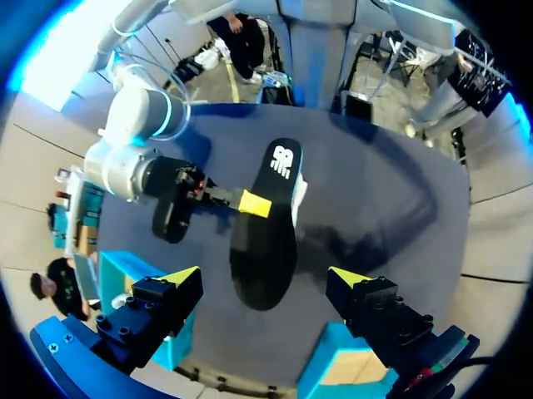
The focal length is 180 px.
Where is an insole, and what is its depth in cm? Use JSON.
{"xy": [263, 257], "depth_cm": 21.4}
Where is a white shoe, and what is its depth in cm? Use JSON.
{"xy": [256, 79], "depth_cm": 144.9}
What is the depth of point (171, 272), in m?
0.49
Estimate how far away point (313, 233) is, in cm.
45.2
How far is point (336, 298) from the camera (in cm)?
8.3
